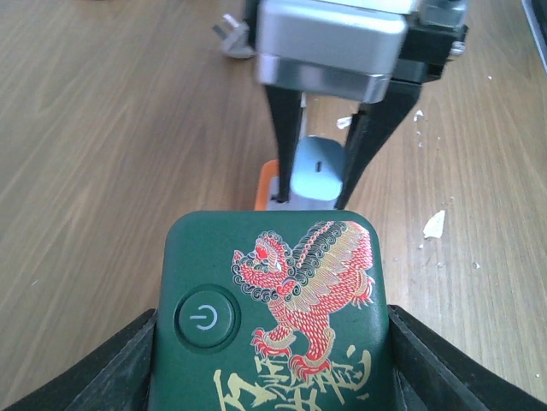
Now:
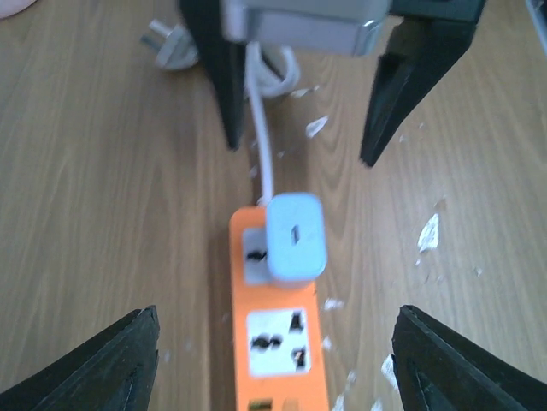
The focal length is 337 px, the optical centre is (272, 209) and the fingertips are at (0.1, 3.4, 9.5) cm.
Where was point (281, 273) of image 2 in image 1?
[300, 193]
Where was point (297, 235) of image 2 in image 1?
[320, 167]
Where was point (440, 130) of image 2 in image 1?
[456, 145]
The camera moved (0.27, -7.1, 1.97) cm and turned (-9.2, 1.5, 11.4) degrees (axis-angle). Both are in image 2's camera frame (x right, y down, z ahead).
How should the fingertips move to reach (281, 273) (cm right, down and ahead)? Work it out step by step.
In image 1: (300, 193)
Lens distortion: small
With the camera's turn undone = (300, 193) rotated by (9.2, -1.5, -11.4) degrees = (282, 134)
Parallax in y = 134 - 273 = -139 px
Pixels from centre = 134 - 209 = -75 px
Depth = (focal length · move down - pixels from centre · move ahead) / parallax = (337 · (-7.1) - (-75) · 1.97) / (-139) = (-2392.7 - (-147.75)) / (-139) = -2244.95 / (-139) = 16.2 cm
Right of the camera = (x - centre x) · depth / focal length = (281 - 272) · 16.2 / 337 = 0.4 cm
Down from the camera = (y - centre y) · depth / focal length = (273 - 209) · 16.2 / 337 = 3.1 cm
Offset = (right, down, depth) - fingertips = (0.4, 3.1, 16.2) - (0.1, 3.4, 9.5) = (0.3, -0.3, 6.7) cm
Would the fingertips close on that exact spot? no
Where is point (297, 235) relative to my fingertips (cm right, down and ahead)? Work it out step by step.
In image 1: (320, 167)
Lens distortion: small
With the camera's turn undone = (320, 167) rotated by (9.2, -1.5, -11.4) degrees = (298, 103)
Parallax in y = 103 - 235 = -132 px
Pixels from centre = 103 - 209 = -106 px
Depth = (focal length · move down - pixels from centre · move ahead) / parallax = (337 · (-7.1) - (-106) · 1.97) / (-132) = (-2392.7 - (-208.82)) / (-132) = -2183.88 / (-132) = 16.5 cm
Right of the camera = (x - centre x) · depth / focal length = (297 - 272) · 16.5 / 337 = 1.2 cm
Down from the camera = (y - centre y) · depth / focal length = (235 - 209) · 16.5 / 337 = 1.3 cm
Offset = (right, down, depth) - fingertips = (1.2, 1.3, 16.5) - (0.1, 3.4, 9.5) = (1.1, -2.1, 7.0) cm
Would the fingertips close on that exact spot? no
